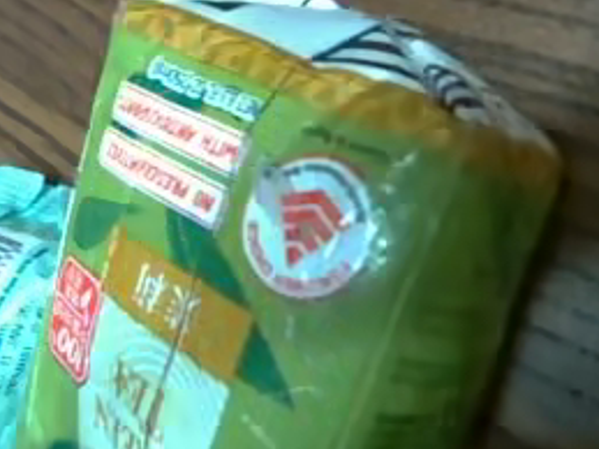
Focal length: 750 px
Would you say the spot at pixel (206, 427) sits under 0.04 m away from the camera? No
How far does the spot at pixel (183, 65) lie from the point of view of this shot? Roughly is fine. 9 cm
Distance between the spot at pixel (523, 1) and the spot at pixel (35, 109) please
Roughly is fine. 10 cm
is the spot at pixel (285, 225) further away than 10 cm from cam No
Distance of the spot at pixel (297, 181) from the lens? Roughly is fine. 8 cm
